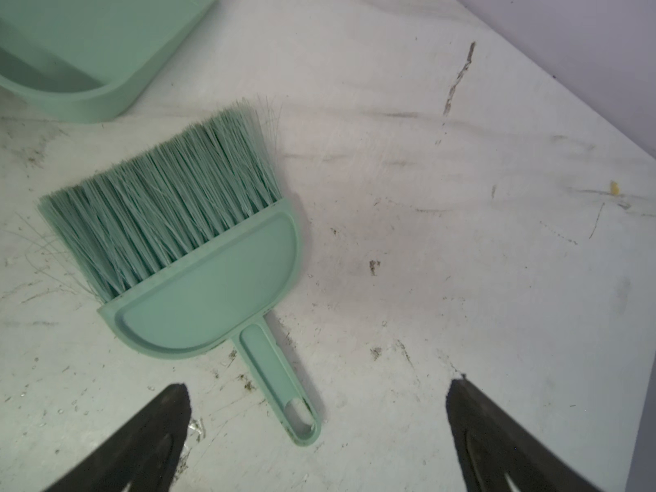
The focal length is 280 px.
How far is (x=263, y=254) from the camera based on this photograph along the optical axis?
7.02 inches

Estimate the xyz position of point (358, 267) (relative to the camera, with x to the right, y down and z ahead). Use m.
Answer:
(0.021, 0.014, 0.197)

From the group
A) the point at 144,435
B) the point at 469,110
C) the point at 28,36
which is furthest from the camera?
the point at 469,110

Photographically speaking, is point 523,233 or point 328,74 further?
point 523,233

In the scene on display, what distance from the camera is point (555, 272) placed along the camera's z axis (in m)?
0.244

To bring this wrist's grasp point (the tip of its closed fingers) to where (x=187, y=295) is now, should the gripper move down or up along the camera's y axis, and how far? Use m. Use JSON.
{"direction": "up", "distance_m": 0.020}

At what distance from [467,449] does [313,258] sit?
12.4cm

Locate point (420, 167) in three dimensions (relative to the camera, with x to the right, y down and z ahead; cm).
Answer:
(7.0, -5.7, 21.5)

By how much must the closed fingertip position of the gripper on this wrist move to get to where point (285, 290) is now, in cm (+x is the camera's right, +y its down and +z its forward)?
(-2.2, -2.1, 8.4)

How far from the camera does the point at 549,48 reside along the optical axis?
261mm

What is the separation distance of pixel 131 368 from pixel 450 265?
22.2 centimetres

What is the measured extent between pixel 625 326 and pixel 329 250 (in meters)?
0.281

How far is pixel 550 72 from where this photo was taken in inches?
10.75

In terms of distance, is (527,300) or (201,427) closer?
(201,427)

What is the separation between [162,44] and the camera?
160 mm

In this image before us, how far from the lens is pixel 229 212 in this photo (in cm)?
17.3

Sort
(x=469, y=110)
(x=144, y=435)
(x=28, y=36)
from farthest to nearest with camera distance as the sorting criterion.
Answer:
(x=469, y=110) > (x=28, y=36) > (x=144, y=435)

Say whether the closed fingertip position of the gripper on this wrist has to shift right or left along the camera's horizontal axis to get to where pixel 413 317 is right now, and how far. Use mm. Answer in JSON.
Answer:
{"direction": "right", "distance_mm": 67}

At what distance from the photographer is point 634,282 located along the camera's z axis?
0.268 m

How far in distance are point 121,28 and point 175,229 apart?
0.123m

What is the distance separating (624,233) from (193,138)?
0.375m

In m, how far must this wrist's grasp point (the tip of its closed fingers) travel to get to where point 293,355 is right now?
0.090

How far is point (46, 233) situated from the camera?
14.8 centimetres

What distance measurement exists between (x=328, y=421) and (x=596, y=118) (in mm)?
345

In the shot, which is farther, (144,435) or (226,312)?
(226,312)

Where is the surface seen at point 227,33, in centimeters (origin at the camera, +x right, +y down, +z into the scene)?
(-6.8, -13.5, 18.0)

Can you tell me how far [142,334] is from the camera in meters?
0.153
